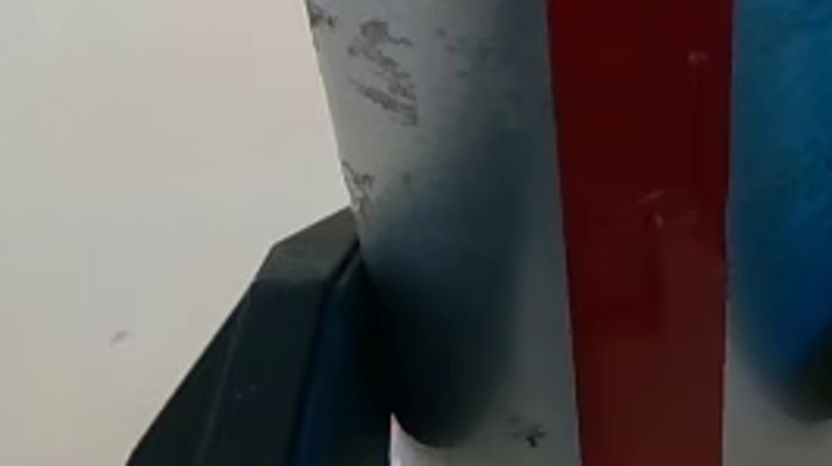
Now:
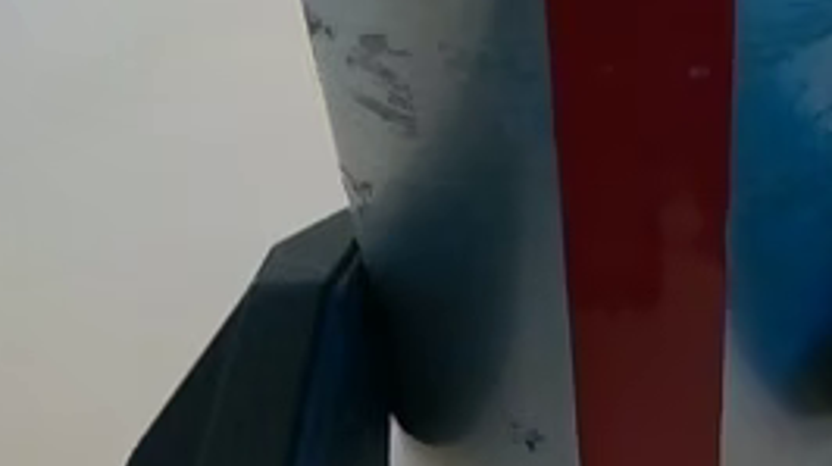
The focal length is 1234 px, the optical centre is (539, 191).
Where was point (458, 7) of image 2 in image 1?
moved
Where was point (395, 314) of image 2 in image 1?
on the gripper
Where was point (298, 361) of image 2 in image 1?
on the gripper
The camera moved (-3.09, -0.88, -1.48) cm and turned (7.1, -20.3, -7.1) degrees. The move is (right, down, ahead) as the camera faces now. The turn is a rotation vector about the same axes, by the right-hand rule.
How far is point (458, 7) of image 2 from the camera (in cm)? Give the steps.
In image 1: it moved, so can't triangulate
Depth by eye ~ 7.7 cm
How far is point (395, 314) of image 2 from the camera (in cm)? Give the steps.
In image 1: it moves with the camera, so can't triangulate
Depth by eye ~ 10.0 cm
